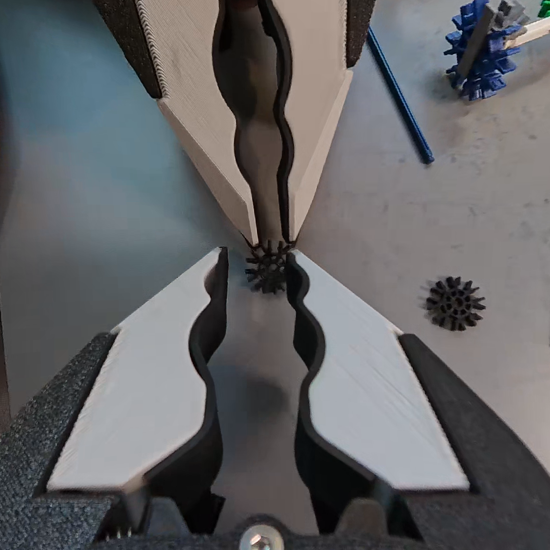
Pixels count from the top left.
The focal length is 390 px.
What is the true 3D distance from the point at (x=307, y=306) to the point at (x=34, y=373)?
12.8 cm
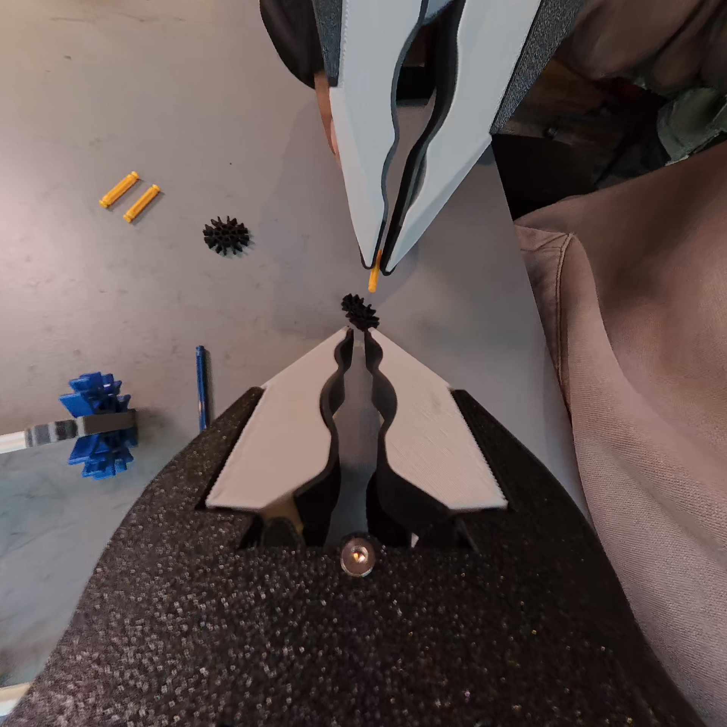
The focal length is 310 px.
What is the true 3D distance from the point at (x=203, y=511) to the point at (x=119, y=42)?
29.2 cm
